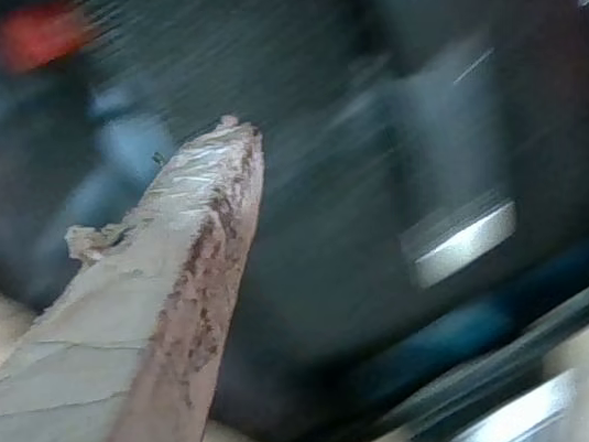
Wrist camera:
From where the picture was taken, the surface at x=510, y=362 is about 301 mm away.
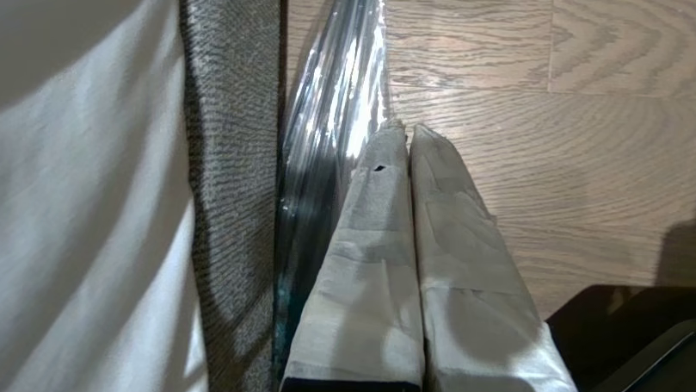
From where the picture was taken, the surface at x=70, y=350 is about 149 mm away.
